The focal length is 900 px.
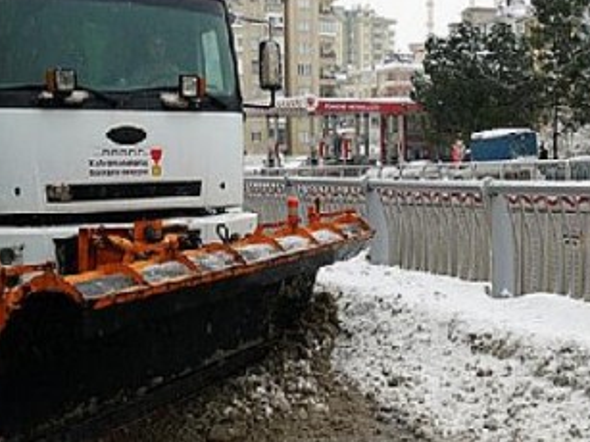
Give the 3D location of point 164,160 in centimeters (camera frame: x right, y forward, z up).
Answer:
(-97, 693, 46)

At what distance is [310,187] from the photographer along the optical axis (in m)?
13.9

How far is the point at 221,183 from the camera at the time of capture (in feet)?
24.2

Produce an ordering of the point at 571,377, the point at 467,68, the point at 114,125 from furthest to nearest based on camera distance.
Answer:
the point at 467,68 → the point at 114,125 → the point at 571,377

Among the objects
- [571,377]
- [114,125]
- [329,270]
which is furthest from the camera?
[329,270]

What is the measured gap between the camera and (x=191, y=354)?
613 centimetres

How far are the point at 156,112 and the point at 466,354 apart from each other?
2945 millimetres

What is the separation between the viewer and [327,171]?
99.0ft

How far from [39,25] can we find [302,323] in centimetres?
312

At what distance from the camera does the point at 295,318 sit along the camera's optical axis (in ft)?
25.0

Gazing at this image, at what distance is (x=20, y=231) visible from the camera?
251 inches

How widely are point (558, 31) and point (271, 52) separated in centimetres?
3203

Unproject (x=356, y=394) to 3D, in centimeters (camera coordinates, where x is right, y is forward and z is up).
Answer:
(45, 650, -125)

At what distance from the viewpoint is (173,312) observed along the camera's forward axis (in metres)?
5.31

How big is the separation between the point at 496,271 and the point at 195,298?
364 cm

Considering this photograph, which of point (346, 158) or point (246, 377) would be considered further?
point (346, 158)

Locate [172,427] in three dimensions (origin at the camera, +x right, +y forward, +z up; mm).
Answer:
(-767, 5864, -1305)

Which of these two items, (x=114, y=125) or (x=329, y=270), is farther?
(x=329, y=270)

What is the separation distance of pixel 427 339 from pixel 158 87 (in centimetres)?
287

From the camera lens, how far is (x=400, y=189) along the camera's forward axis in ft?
33.9

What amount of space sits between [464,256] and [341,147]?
4723 cm

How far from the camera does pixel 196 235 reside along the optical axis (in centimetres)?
693

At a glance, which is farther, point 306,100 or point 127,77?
point 306,100
